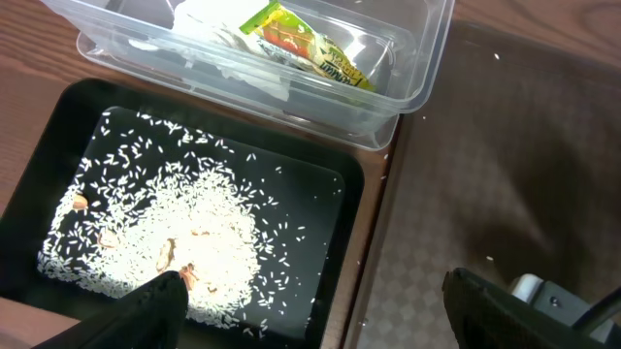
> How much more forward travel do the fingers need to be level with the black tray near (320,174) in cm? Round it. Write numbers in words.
Twenty-one centimetres
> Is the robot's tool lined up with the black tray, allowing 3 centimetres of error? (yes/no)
No
